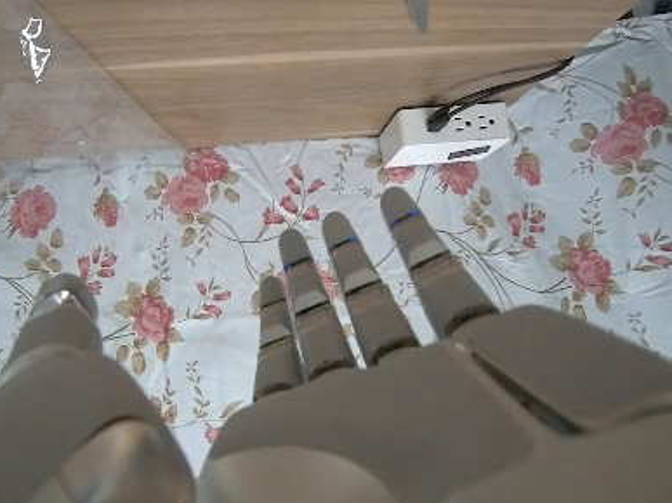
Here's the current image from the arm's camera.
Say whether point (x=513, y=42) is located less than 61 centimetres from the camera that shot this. Yes.
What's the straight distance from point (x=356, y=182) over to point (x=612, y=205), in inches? 13.3 inches.
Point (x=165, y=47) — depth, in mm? 322 millimetres.
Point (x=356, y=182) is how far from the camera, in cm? 55.0 centimetres.
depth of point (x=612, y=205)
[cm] 58.5 centimetres.
